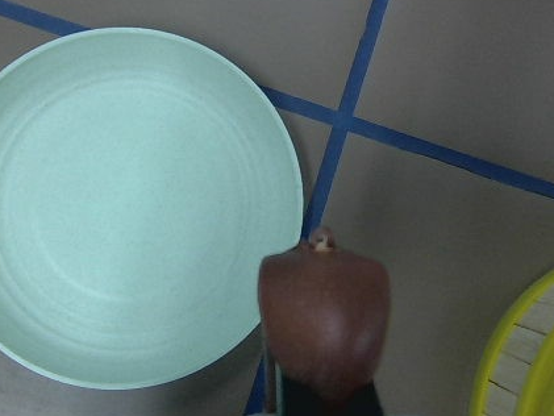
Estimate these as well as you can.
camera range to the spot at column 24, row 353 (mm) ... 335
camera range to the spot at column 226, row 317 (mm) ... 352
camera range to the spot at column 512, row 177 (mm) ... 382
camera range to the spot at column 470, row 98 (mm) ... 381
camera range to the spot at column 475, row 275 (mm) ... 378
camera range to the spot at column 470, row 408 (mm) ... 375
